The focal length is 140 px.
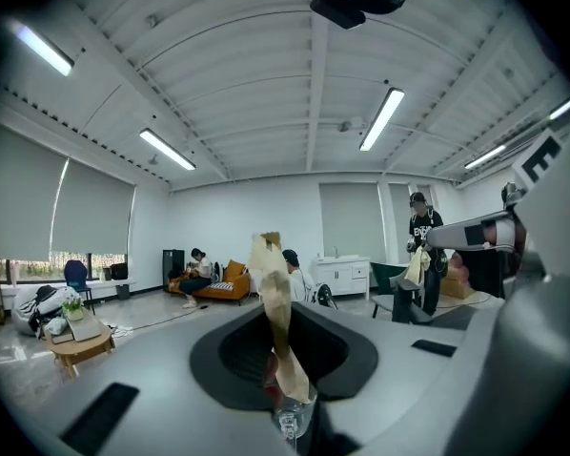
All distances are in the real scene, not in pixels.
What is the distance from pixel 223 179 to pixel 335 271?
9.940 feet

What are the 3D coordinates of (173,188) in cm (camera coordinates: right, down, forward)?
(-292.4, -106.9, 317.0)

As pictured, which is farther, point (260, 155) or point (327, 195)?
point (327, 195)

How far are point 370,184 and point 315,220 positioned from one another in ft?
5.505

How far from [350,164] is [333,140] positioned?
2.953 feet

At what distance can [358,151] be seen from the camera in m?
2.482

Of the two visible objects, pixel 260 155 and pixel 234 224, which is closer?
pixel 260 155

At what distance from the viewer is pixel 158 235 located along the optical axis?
9.529 feet

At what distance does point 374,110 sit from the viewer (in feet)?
4.913

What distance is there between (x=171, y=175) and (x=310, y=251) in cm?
371.0

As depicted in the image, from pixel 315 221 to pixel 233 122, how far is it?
2330 mm

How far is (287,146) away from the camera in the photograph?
7.859 ft

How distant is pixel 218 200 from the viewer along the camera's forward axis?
3.163 m

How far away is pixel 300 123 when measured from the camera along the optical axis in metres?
1.864

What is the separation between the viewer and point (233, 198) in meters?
3.148

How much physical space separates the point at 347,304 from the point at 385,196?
2.570 meters

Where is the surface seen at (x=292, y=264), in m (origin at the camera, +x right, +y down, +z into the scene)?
(0.071, 0.365, 1.398)

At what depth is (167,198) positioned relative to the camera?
3.169 metres

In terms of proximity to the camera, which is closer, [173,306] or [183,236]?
[173,306]

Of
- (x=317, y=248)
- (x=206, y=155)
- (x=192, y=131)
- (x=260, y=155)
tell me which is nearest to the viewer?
(x=192, y=131)

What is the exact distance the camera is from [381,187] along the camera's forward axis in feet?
9.904

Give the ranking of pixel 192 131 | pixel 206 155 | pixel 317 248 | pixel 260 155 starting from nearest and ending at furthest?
pixel 192 131 → pixel 206 155 → pixel 260 155 → pixel 317 248

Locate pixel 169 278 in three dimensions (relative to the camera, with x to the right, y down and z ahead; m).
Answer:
(-2.324, 0.997, 2.317)
